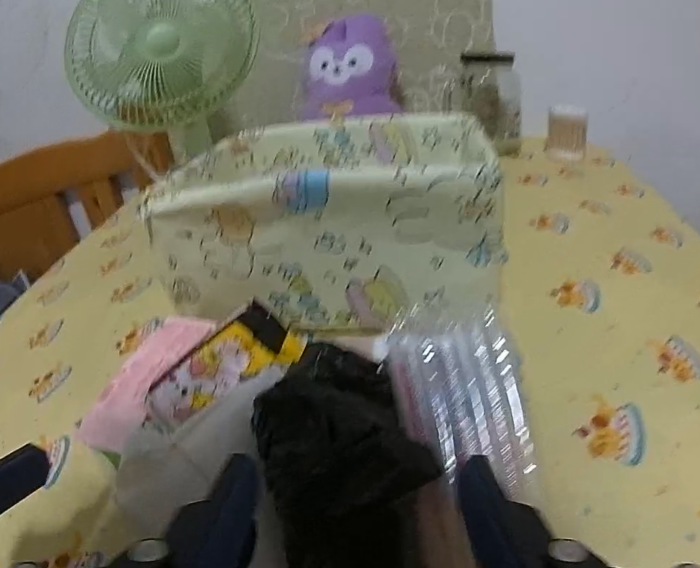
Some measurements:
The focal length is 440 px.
Checking point (683,364) against point (565,156), the one with less depth is point (683,364).
Checking point (486,19) against point (279,185), the one with less depth is point (279,185).
Checking point (236,342) against point (347,480), the one with less depth is point (347,480).
The straight-line distance between point (347,480) and point (236,342) is 98 mm.
The picture puts point (482,88) at a depth of 518 mm.
The vector from point (279,185) to point (565,156) has a length of 474 mm.
